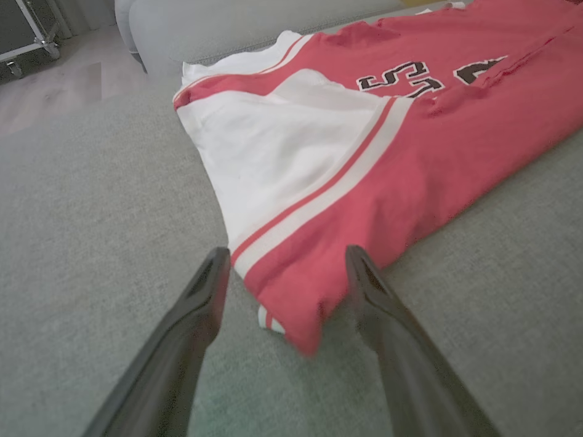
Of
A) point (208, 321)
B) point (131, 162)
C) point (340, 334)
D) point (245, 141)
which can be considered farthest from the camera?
point (131, 162)

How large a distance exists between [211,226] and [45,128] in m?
0.258

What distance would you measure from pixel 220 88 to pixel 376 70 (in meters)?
0.130

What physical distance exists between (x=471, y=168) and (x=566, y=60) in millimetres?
176

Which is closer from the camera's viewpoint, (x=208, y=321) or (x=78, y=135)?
(x=208, y=321)

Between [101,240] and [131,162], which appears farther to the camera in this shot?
[131,162]

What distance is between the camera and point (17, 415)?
10.9cm

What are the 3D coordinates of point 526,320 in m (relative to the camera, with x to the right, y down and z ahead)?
(0.098, 0.042, 0.122)

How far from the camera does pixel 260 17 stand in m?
0.600

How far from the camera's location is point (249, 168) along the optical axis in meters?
0.173

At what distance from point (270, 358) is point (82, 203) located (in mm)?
157

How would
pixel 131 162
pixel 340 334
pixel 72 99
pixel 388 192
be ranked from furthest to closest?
pixel 72 99 → pixel 131 162 → pixel 388 192 → pixel 340 334

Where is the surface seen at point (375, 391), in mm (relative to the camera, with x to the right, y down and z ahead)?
(31, 64, 109)

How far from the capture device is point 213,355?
119mm

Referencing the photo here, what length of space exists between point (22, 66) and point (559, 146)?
3013mm

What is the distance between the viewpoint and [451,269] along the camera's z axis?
138mm

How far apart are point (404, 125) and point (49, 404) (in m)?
0.221

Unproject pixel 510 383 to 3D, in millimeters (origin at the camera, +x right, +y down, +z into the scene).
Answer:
(82, 62, 108)

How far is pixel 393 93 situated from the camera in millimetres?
225

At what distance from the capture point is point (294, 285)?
0.121 m

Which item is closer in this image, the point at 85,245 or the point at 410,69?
the point at 85,245

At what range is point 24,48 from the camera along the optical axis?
1.847 metres

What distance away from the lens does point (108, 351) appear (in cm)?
12.3
